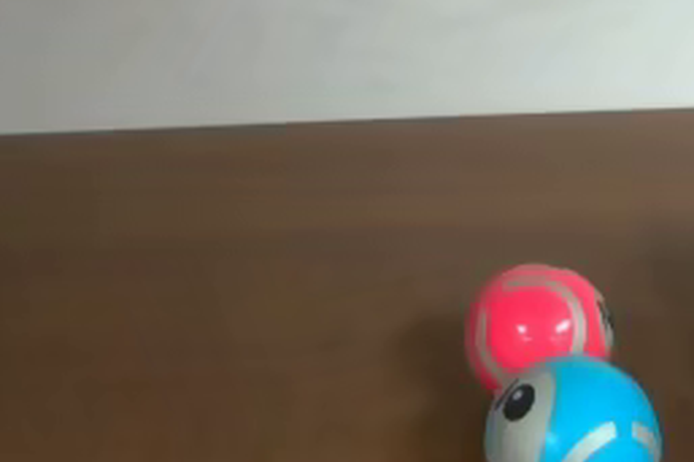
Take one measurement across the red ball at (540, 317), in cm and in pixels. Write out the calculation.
Physical size ≈ 5.5 cm
Endpoints: (466, 339), (601, 300)
Size in the image = sqrt((601 - 466)^2 + (339 - 300)^2) = 141 px
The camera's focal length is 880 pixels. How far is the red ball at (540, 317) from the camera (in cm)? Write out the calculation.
Depth = focal length * physical size / size in the image = 880 * 5.5 / 141 = 34.3 cm
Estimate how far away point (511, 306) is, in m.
0.336
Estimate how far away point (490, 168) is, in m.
0.553
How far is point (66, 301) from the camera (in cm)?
43.8
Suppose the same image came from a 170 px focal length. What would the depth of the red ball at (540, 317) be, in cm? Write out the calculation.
Depth = focal length * physical size / size in the image = 170 * 5.5 / 141 = 6.6 cm
